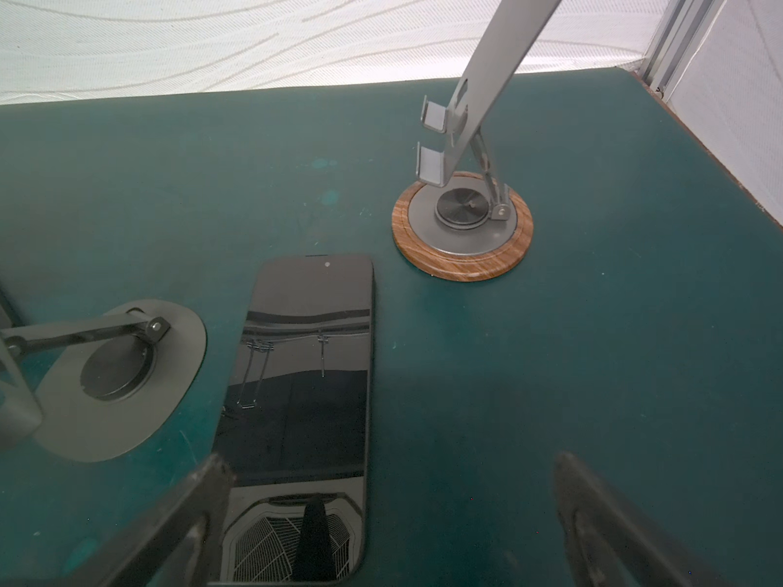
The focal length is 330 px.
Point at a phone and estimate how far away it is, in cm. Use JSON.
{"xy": [291, 437], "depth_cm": 15.5}
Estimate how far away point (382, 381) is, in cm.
17.3
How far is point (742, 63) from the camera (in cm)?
28.4
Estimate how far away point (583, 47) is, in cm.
34.8
